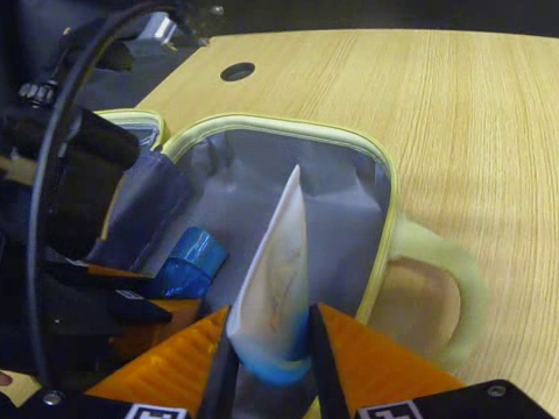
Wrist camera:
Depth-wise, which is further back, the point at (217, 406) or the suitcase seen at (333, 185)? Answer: The suitcase seen at (333, 185).
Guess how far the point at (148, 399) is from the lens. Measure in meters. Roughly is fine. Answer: Approximately 0.08 meters.
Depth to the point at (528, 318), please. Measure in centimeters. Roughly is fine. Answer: Approximately 23 centimeters.
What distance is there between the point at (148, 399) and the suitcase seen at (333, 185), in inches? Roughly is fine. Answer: Approximately 10 inches.
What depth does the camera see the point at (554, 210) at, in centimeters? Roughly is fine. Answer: Approximately 27 centimeters.
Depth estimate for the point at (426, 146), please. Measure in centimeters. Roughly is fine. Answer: Approximately 35 centimeters.
